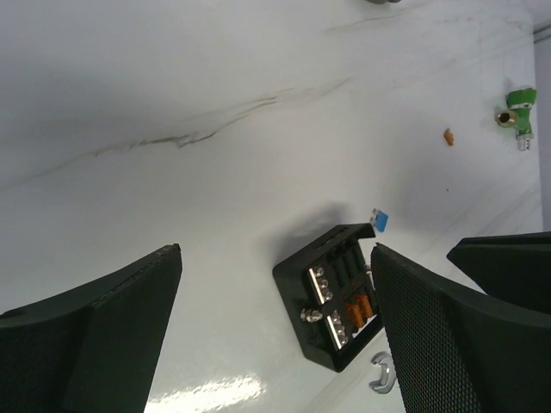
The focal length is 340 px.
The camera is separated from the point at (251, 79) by 25 centimeters.
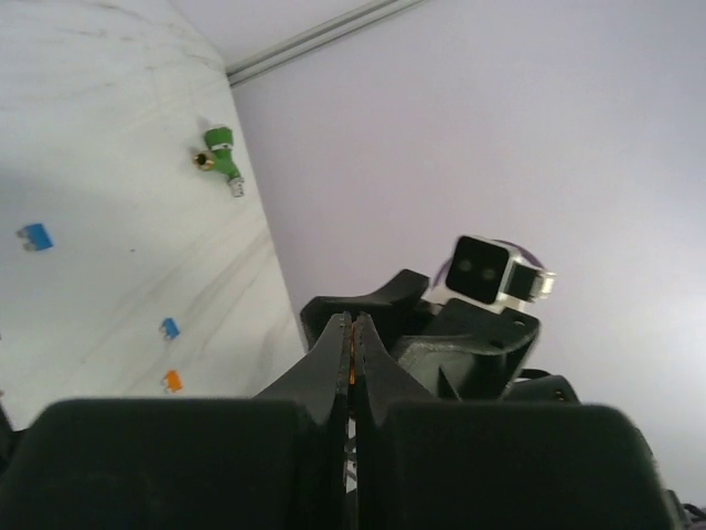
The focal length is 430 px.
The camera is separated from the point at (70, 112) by 38 centimeters.
